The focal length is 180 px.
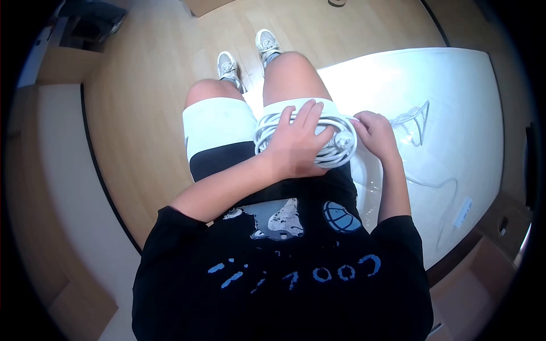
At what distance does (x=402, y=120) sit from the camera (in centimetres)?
33.3

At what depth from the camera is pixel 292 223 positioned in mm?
298

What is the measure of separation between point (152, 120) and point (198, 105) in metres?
0.898

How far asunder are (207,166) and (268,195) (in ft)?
0.570

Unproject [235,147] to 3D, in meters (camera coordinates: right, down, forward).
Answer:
(-0.082, -0.045, 0.396)

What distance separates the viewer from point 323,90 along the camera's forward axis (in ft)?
1.187

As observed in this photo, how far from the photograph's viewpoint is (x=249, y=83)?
0.886 meters

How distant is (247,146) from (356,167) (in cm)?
33.2

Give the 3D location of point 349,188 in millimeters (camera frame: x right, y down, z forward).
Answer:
(182, 50, 379)

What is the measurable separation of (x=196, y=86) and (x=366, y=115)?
0.391 metres

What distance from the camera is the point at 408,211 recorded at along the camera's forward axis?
29.6 centimetres

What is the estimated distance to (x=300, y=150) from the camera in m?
0.300

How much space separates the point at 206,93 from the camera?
355 millimetres

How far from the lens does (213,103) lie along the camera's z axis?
1.159ft

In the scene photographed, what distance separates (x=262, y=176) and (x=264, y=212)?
68mm

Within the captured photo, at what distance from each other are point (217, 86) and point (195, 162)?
0.190 metres

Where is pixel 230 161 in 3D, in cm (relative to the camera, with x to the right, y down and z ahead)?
(-9.9, -1.5, 41.7)

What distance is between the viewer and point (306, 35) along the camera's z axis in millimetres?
796
